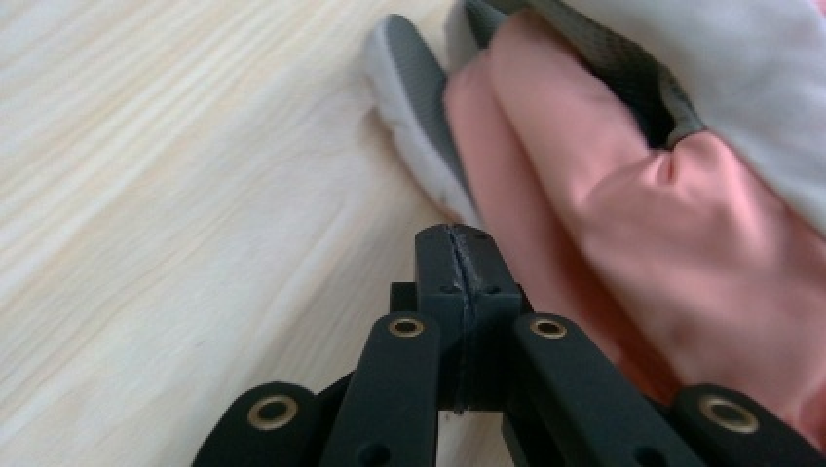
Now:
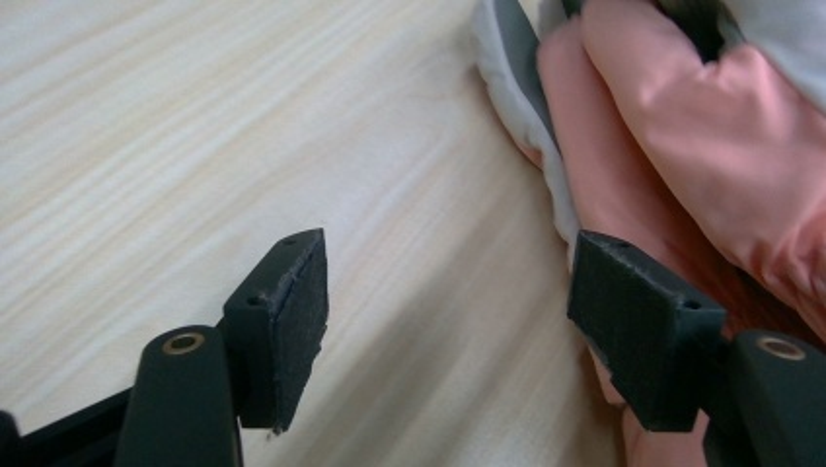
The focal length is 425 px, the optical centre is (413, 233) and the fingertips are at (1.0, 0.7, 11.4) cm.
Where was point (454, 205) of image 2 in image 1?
[368, 289]
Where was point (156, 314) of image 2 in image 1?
out of view
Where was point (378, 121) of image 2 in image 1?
[263, 192]
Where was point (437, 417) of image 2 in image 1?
out of view
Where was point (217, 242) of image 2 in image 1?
[51, 397]
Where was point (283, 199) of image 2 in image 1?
[144, 319]
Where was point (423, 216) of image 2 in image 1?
[330, 312]
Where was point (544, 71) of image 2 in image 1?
[454, 123]
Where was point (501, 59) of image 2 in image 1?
[403, 106]
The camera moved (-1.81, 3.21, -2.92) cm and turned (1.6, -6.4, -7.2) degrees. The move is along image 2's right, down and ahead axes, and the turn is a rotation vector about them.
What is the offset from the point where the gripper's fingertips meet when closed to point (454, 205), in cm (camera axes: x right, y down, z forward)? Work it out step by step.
In image 1: (368, 289)
Lens distortion: small
Corrected for the turn = (368, 289) rotated by (-1.6, 6.4, 7.2) degrees = (408, 298)
Disparity in y = 298 - 205 = 93 px
Pixels from centre = 298 - 233 = 65 px
Depth = (focal length * move down - pixels from centre * move ahead) / disparity = (425 * 3.21 - 65 * (-2.92)) / 93 = (1364.25 - (-189.8)) / 93 = 1554.05 / 93 = 16.7 cm
Right of the camera = (x - centre x) * depth / focal length = (454 - 413) * 16.7 / 425 = 1.6 cm
Down from the camera = (y - centre y) * depth / focal length = (205 - 233) * 16.7 / 425 = -1.1 cm
Offset = (right, down, depth) - fingertips = (1.6, -1.1, 16.7) - (1.0, 0.7, 11.4) = (0.6, -1.8, 5.3) cm
Is that point where the fingertips would close? no
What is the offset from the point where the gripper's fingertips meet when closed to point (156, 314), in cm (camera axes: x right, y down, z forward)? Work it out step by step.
In image 1: out of view, so can't triangulate
Estimated depth: about 13.6 cm
Right of the camera = (x - centre x) * depth / focal length = (156 - 413) * 13.6 / 425 = -8.2 cm
Down from the camera = (y - centre y) * depth / focal length = (314 - 233) * 13.6 / 425 = 2.6 cm
Offset = (right, down, depth) - fingertips = (-8.2, 2.6, 13.6) - (1.0, 0.7, 11.4) = (-9.2, 1.9, 2.2) cm
Is that point where the fingertips would close? no
